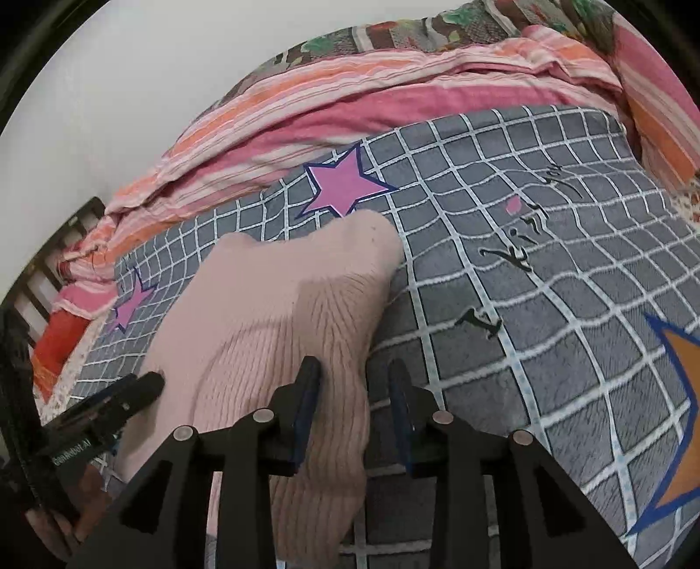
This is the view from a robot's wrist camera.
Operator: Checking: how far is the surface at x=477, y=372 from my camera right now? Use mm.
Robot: ~122 mm.
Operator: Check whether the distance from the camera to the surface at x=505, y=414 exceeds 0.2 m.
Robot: Nope.
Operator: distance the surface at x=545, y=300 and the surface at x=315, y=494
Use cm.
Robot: ~15.6 cm.
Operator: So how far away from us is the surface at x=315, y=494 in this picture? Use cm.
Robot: ~8.1 cm.
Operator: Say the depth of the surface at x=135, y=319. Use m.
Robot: ~0.348 m.
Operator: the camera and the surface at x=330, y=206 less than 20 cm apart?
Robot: Nope.
